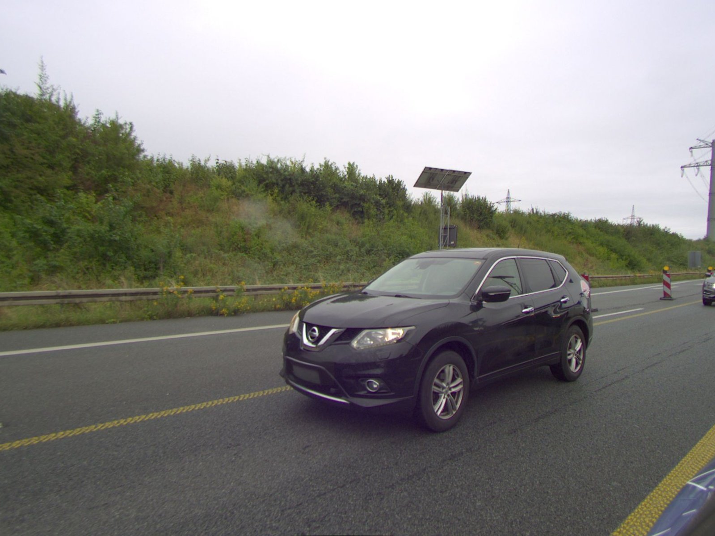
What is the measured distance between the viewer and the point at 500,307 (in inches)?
178

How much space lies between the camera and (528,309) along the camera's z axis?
16.2 feet

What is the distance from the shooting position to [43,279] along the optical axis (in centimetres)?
1292

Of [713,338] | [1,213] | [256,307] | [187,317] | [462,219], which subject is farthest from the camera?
[462,219]

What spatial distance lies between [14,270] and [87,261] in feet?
6.71

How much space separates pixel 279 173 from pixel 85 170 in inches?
405

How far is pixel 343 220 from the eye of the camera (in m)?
26.9

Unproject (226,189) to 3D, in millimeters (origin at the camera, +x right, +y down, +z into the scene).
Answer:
(-6856, -3971, 23015)

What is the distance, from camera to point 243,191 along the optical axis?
23.8m

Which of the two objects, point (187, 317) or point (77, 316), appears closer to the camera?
point (77, 316)

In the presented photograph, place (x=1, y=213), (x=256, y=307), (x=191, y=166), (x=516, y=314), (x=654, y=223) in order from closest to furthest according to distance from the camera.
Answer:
(x=516, y=314), (x=256, y=307), (x=1, y=213), (x=191, y=166), (x=654, y=223)

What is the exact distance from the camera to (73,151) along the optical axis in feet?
59.4

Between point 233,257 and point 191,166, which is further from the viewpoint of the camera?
point 191,166

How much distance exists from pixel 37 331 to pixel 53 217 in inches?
243

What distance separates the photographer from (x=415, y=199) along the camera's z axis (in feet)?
120

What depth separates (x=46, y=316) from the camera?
1002 centimetres

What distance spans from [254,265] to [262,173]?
9.02 metres

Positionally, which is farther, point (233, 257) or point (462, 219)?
point (462, 219)

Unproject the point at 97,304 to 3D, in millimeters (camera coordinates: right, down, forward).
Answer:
(-6585, 891, 11043)

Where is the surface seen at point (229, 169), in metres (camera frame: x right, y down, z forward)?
(-7.18, -5.30, 24.55)

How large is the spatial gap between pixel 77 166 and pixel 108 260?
6235 millimetres

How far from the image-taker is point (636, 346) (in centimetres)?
815

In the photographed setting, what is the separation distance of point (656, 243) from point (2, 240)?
7736cm
